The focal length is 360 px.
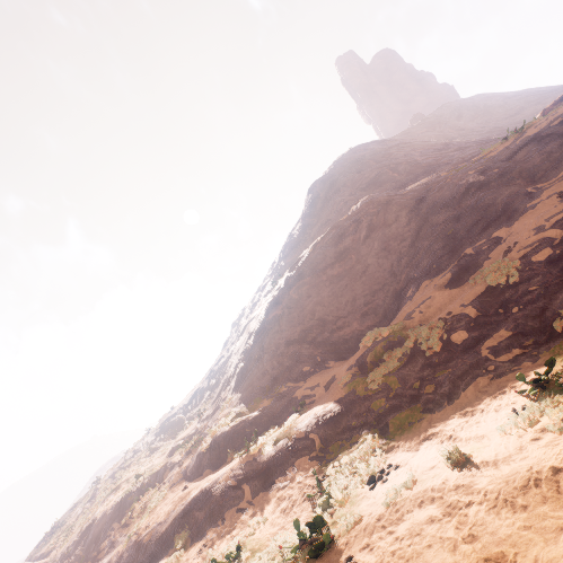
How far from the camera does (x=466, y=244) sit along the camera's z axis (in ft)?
46.7

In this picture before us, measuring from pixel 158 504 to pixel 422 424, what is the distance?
1487 cm

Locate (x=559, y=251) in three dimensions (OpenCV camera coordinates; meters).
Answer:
(7.23, -0.78, 9.00)

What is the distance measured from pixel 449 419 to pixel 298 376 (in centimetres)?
968

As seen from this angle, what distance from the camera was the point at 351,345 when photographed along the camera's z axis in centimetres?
1744

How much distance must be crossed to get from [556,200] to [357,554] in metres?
11.8

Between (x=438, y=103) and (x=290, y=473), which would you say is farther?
(x=438, y=103)

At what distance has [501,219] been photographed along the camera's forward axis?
43.5 ft

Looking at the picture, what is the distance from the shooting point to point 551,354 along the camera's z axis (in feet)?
23.5

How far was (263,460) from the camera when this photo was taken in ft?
40.2

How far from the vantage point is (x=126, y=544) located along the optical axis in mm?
16431

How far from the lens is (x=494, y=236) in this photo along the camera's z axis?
12.9m

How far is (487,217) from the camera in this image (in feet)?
45.9

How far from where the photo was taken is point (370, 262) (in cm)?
1970

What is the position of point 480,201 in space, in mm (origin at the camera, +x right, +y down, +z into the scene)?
(8389, -3347, 14855)

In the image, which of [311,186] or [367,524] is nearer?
[367,524]

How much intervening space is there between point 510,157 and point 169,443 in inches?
1261

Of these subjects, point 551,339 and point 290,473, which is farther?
point 290,473

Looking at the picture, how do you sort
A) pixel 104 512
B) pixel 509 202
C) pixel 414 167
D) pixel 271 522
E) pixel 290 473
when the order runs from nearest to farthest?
pixel 271 522, pixel 290 473, pixel 509 202, pixel 104 512, pixel 414 167

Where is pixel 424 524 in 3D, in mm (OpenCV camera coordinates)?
(2134, 3603, 5092)

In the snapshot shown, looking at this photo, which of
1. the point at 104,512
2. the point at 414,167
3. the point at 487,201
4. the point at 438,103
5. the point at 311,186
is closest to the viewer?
the point at 487,201

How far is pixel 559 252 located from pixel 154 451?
33.4 m

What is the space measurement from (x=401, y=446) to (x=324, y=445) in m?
2.99
